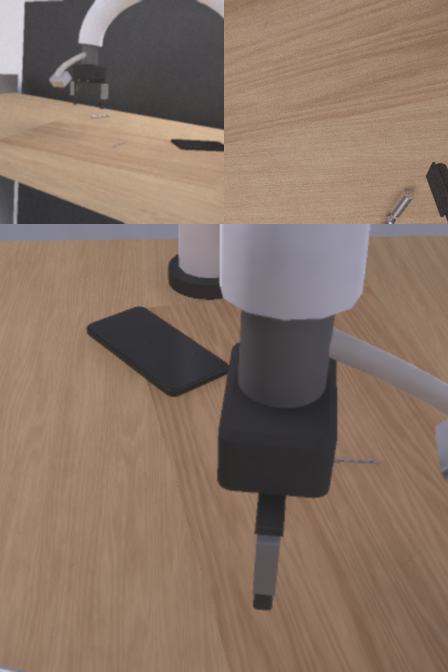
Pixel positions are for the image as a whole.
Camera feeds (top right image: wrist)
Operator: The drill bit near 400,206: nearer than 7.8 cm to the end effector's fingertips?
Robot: no
